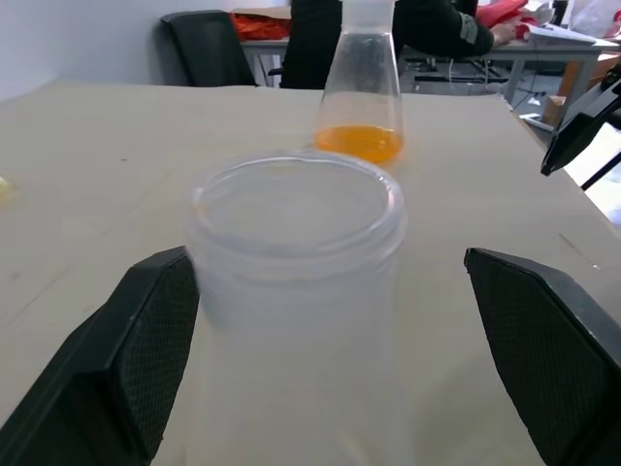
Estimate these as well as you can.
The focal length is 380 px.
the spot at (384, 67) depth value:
13.5 in
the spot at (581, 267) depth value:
10.1 in
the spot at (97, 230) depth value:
11.8 in
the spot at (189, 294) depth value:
3.4 in
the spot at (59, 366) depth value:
2.2 in
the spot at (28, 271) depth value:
10.3 in
